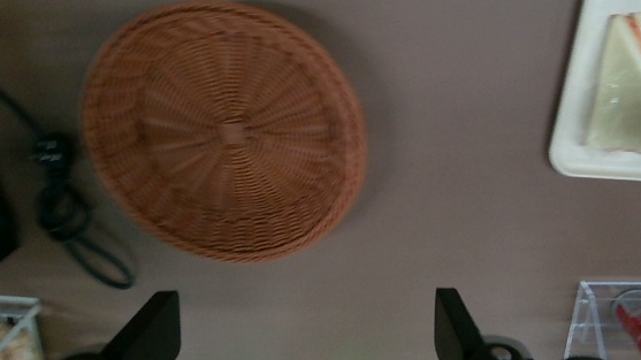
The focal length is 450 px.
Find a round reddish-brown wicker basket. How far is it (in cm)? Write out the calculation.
Pixel: (223, 120)
Edge pixels: (122, 27), (327, 232)
Span in the image = sqrt((327 - 122)^2 + (232 - 27)^2) = 290 px
Actual span ≈ 28.7 cm
Distance from the camera = focal length * actual span / span in the image = 450 * 28.7 / 290 = 44.5 cm
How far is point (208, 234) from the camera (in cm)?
51.5
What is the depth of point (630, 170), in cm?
51.2
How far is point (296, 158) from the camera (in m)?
0.502
